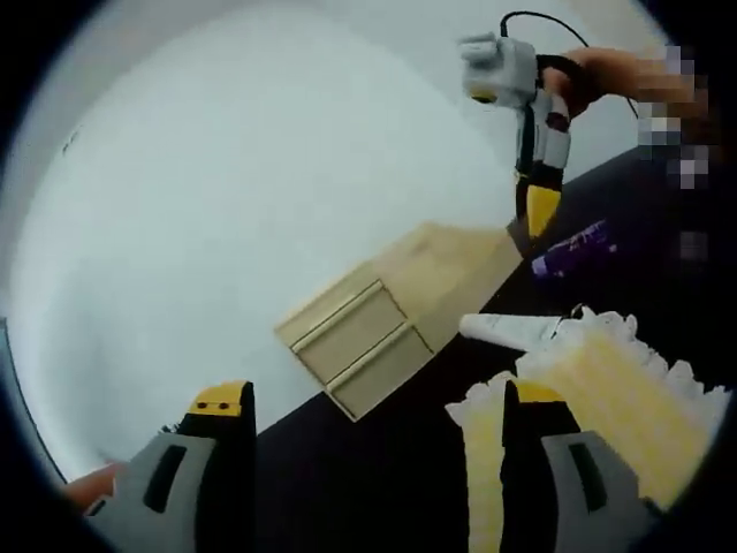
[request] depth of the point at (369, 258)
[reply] 507 millimeters
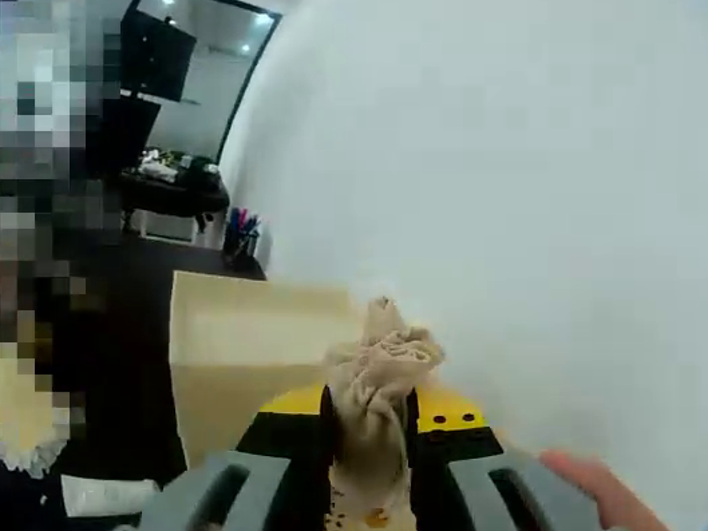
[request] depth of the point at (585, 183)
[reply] 145 millimeters
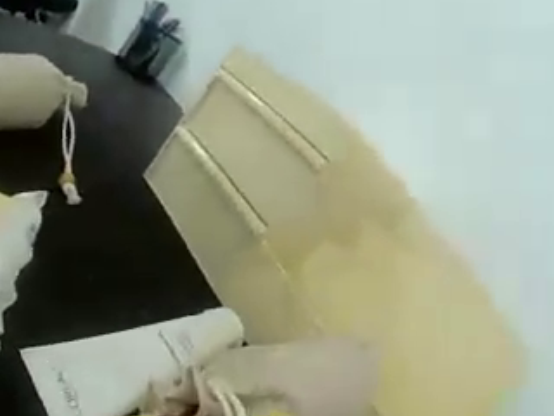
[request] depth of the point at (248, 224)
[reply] 249 millimeters
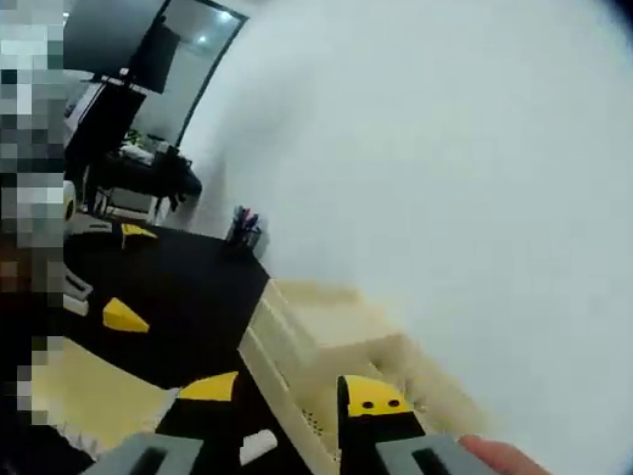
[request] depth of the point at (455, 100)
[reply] 412 millimeters
